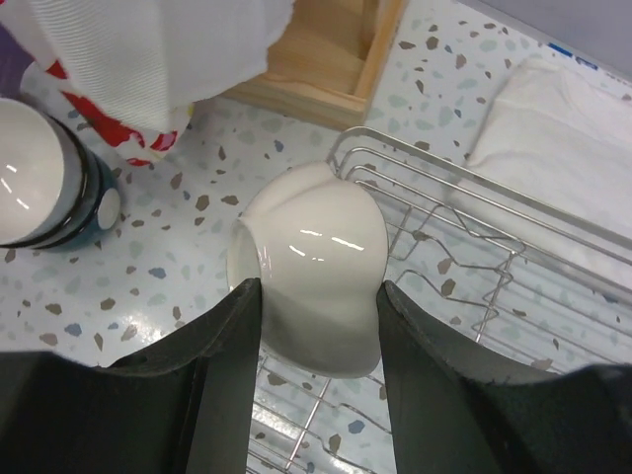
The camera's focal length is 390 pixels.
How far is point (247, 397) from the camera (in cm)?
11.6
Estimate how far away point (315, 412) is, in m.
0.375
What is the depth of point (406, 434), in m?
0.094
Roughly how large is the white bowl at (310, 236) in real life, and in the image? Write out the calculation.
True span ≈ 8.2 cm
Opposite edges: (299, 366), (314, 163)
Apparent span = √((314 − 299)² + (366 − 163)²) = 204 px
